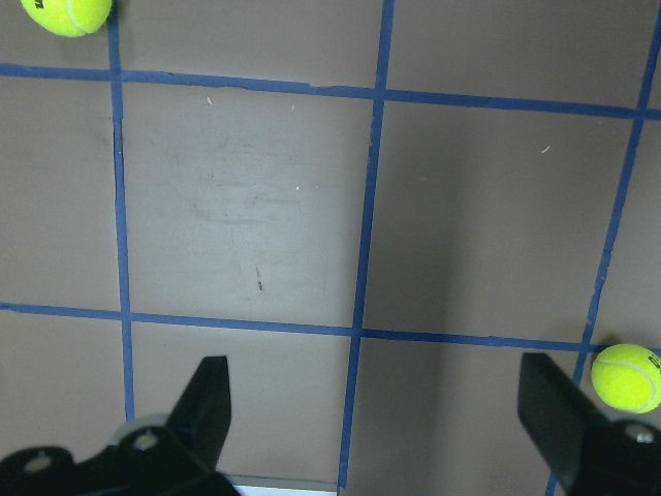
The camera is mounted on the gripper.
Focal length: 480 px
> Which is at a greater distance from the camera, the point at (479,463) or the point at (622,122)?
point at (479,463)
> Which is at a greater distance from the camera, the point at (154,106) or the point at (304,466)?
point at (304,466)
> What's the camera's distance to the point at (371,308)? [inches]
19.5
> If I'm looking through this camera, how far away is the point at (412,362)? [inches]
20.1
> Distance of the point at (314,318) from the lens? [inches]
19.6
